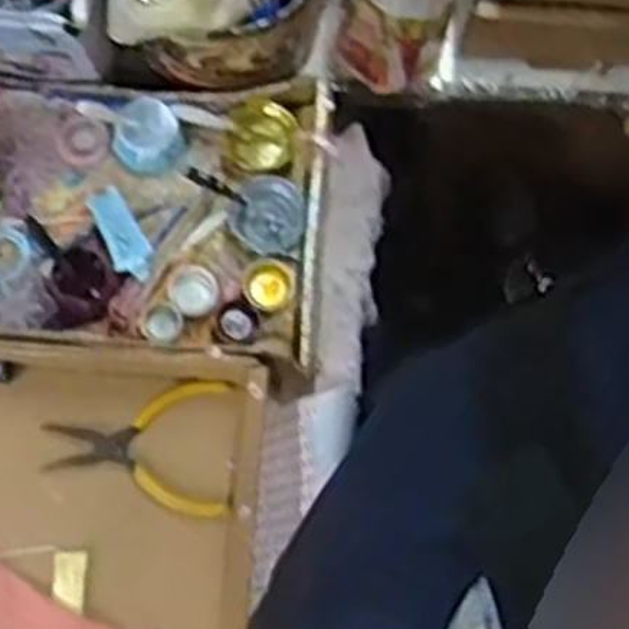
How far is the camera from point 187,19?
0.648 meters

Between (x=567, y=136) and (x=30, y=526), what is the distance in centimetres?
59.5

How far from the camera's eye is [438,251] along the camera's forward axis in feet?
4.553

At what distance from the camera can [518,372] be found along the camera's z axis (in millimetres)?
329

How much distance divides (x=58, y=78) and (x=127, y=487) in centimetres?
26.9

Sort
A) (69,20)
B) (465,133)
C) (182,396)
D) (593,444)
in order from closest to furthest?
1. (593,444)
2. (69,20)
3. (182,396)
4. (465,133)

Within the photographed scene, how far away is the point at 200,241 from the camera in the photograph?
2.470 ft

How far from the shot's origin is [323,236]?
72.4cm

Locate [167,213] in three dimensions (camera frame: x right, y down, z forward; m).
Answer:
(-0.099, -0.068, 0.753)

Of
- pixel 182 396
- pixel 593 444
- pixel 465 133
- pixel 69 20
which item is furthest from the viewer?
pixel 465 133

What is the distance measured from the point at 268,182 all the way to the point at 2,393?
8.79 inches

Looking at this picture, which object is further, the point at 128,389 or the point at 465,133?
the point at 465,133

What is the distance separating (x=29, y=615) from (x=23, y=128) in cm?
32.5

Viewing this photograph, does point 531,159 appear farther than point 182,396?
Yes

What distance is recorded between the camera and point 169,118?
0.753 metres

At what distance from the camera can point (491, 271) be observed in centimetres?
136.9

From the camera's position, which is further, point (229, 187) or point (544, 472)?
point (229, 187)

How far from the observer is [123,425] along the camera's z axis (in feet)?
2.367

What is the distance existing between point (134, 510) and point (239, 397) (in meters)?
0.099

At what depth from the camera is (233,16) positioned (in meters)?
0.662

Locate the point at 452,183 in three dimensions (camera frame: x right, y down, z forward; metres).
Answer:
(0.136, -0.130, 1.126)

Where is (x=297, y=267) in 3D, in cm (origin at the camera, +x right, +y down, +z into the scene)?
(-1.2, -3.2, 74.9)

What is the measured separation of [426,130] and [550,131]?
0.110 metres
